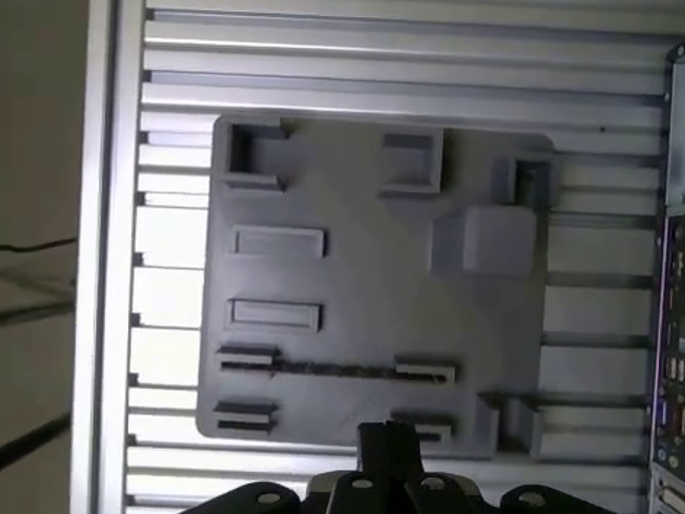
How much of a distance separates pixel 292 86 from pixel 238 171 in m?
0.069

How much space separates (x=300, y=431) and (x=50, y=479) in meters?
1.034

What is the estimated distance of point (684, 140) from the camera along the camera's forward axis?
0.362 meters

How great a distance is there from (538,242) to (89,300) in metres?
0.291

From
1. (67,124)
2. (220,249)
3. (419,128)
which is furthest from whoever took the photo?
(67,124)

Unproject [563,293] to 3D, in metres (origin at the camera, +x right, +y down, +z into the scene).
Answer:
(0.143, 0.024, 0.374)

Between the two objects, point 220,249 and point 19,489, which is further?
point 19,489

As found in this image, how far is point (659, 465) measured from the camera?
351 mm

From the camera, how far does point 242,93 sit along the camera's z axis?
1.221 ft

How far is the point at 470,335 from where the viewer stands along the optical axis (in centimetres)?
36.7

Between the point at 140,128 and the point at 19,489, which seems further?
the point at 19,489

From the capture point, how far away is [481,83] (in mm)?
372

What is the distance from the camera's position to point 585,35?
1.222 ft

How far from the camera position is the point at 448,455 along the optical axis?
0.370 metres

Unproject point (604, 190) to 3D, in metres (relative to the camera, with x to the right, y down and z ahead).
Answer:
(0.169, -0.043, 0.373)

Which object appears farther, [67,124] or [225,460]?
[67,124]

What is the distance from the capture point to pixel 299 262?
0.363m

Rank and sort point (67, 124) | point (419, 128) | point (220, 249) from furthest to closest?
point (67, 124), point (220, 249), point (419, 128)

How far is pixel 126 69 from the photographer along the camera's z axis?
1.220 ft

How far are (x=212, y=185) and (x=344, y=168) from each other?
84 mm

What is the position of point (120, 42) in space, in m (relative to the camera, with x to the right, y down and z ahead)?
(-0.144, -0.139, 0.373)

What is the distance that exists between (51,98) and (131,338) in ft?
3.174

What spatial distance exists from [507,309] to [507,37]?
175mm
